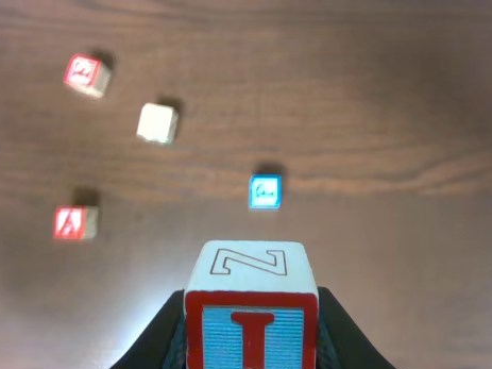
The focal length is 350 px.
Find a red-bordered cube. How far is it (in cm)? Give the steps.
Location: (73, 217)
Opposite edges: (75, 206), (75, 239)
Size in the image = 239 - 206 = 33 px
Actual size ≈ 3.3 cm
Distance from the camera = focal length * actual size / size in the image = 350 * 3.3 / 33 = 35.0 cm
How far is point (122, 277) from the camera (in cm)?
37.2
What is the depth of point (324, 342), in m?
0.070
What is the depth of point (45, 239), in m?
0.377
